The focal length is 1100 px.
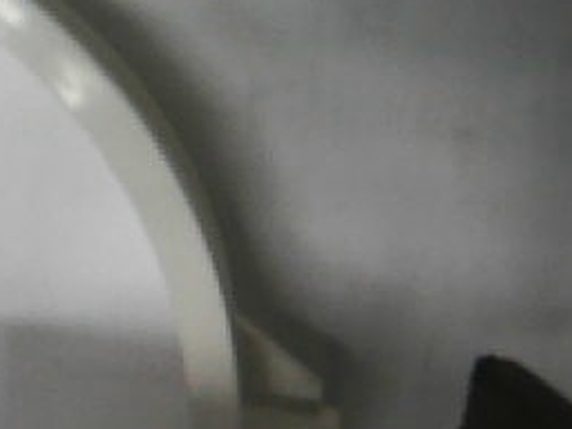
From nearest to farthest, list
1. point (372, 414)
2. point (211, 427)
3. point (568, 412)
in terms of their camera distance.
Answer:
point (568, 412) < point (211, 427) < point (372, 414)

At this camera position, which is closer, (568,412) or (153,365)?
(568,412)

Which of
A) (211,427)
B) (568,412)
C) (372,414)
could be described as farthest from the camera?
(372,414)

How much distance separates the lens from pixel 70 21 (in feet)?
0.427

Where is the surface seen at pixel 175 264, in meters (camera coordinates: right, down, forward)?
(-0.013, 0.006, 0.129)

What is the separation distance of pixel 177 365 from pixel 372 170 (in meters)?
0.037

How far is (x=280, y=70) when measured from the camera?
0.476ft

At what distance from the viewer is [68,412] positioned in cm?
15.1

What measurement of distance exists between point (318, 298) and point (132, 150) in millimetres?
38

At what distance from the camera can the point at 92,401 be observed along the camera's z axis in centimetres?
15.1

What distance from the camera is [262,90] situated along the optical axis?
145 millimetres

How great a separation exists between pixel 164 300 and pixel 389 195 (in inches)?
1.32

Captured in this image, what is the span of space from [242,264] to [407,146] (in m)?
0.027

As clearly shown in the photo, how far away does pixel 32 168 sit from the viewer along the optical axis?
0.146 meters

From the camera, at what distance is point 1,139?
14.5 cm

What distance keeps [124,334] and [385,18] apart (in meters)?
0.055

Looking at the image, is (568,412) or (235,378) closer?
(568,412)

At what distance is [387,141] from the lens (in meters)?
0.147

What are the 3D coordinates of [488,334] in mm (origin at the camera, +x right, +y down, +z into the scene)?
(27, 16, 152)

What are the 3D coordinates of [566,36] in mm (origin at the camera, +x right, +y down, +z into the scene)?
(36, -23, 147)

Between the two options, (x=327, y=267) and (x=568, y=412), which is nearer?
(x=568, y=412)

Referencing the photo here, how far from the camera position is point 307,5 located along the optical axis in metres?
0.144
